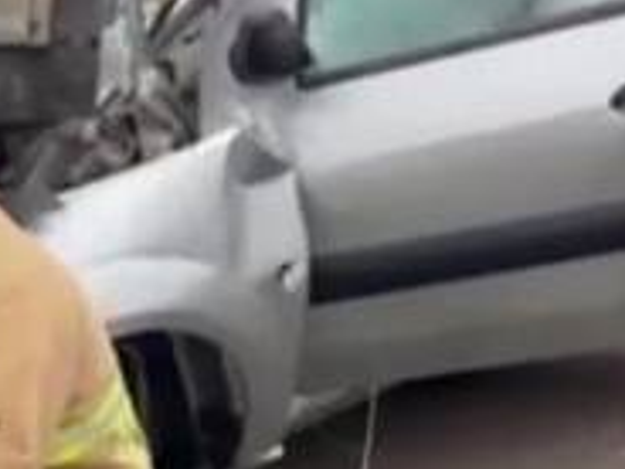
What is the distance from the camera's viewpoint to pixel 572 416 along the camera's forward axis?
7.24 metres

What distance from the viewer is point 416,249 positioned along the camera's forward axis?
5.59 metres

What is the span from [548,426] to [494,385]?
520mm

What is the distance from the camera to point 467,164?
5615 mm

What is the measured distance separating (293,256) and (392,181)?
311 millimetres

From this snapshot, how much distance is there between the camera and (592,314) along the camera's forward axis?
5.90 metres

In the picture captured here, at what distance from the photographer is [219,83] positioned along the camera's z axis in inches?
217

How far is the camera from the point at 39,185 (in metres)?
5.03

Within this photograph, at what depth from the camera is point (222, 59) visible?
18.1ft

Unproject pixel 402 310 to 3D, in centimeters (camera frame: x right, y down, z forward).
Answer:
(20, 17, 561)

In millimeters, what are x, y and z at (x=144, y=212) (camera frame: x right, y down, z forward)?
(-338, -44, 5088)

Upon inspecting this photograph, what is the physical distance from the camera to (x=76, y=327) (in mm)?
3383

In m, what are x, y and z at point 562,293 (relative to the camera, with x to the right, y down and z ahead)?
(0.57, 0.14, 5.82)

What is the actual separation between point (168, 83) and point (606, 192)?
1053mm

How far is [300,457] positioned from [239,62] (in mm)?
1475

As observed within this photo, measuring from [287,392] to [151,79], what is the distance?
73 centimetres

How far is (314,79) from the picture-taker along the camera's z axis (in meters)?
5.53

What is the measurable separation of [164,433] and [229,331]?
30cm
